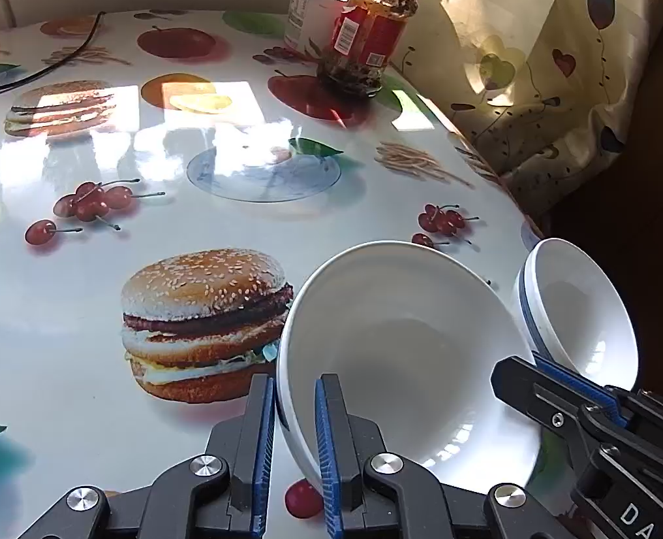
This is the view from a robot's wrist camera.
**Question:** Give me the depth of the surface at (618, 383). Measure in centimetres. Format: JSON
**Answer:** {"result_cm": 20.1}

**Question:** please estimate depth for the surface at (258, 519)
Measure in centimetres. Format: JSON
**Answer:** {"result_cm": 6.6}

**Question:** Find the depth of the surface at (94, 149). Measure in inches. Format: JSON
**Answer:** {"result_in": 9.0}

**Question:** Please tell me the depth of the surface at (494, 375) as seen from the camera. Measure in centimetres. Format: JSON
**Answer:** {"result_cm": 15.2}

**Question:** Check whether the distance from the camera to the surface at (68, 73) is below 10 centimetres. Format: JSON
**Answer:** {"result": false}

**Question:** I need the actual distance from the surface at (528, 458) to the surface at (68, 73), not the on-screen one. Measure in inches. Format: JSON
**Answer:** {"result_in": 16.4}

